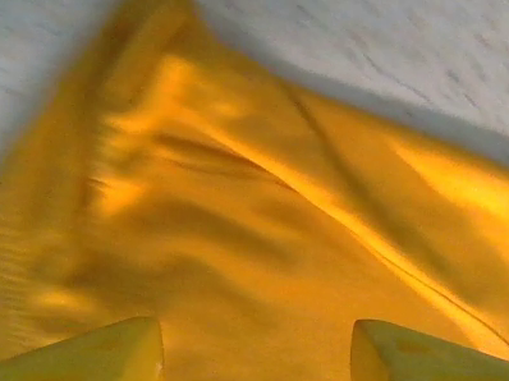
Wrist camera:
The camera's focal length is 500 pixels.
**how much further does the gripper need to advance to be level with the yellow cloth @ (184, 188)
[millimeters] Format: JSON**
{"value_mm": 67}

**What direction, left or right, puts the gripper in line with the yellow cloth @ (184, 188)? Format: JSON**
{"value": "left"}

